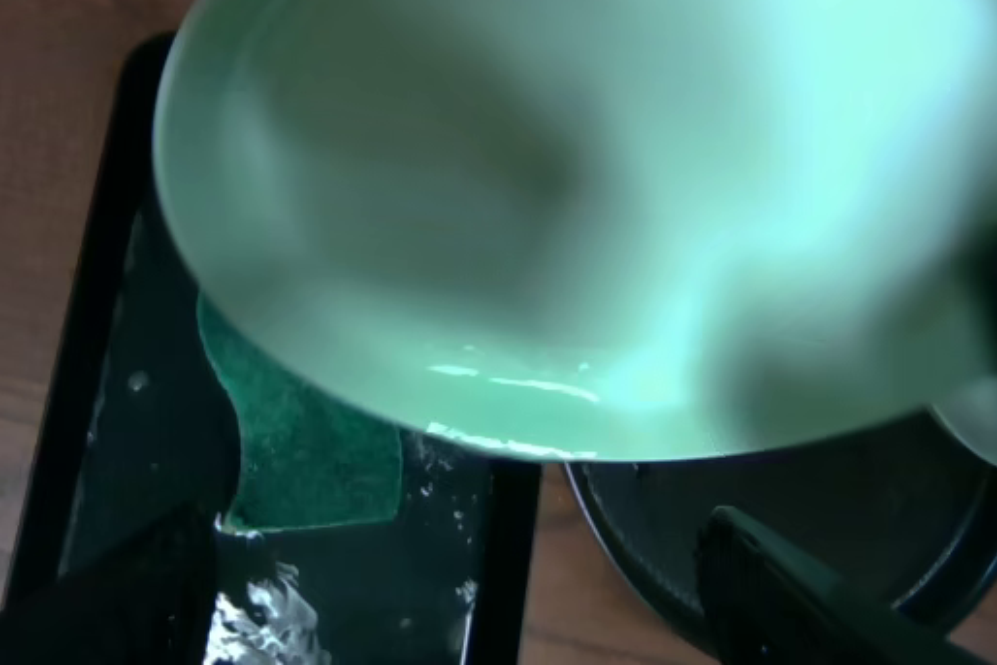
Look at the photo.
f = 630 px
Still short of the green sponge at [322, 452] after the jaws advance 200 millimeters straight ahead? no
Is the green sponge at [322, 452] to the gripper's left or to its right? Going by the photo, left.
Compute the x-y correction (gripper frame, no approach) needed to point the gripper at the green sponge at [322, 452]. Shift 55 millimeters to the left and 90 millimeters down.
